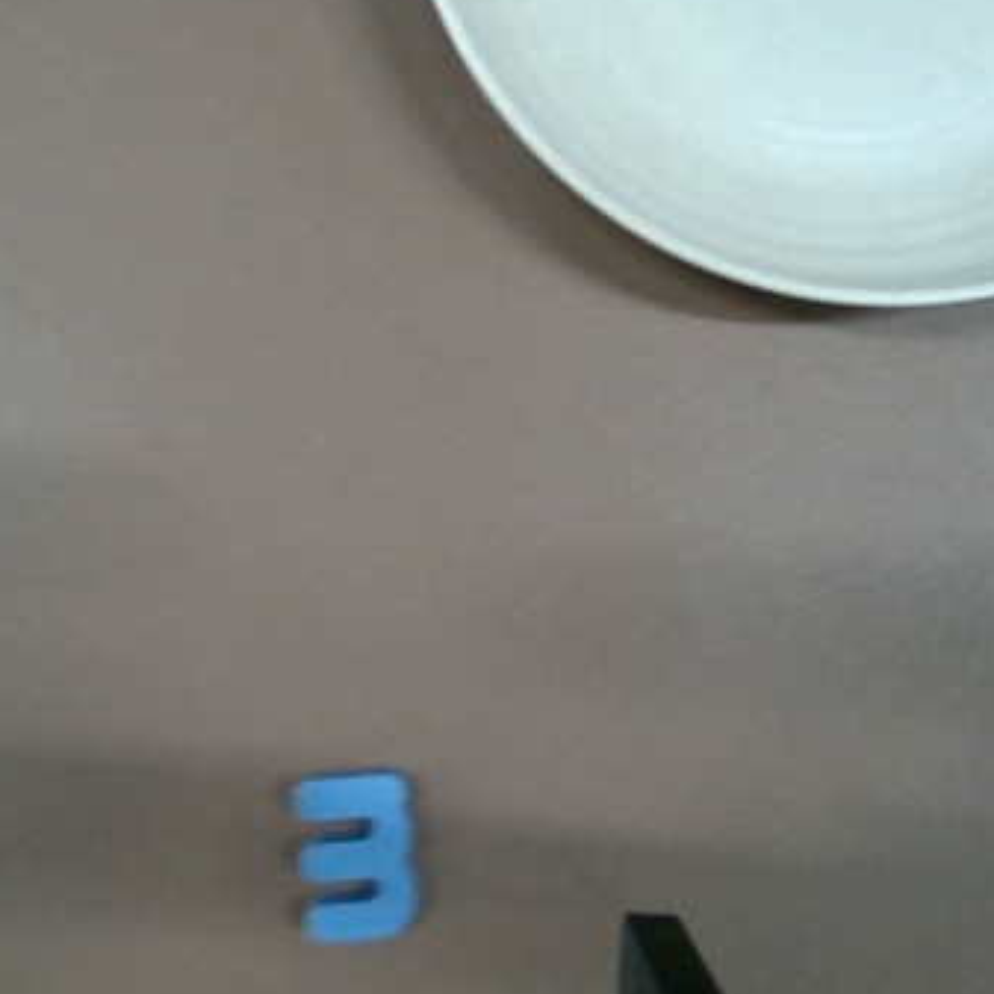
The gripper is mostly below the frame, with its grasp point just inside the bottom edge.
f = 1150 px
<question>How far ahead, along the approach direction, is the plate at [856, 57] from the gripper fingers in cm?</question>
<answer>9.4 centimeters</answer>
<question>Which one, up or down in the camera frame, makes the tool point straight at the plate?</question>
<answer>Up</answer>
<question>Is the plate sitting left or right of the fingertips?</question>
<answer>Right</answer>
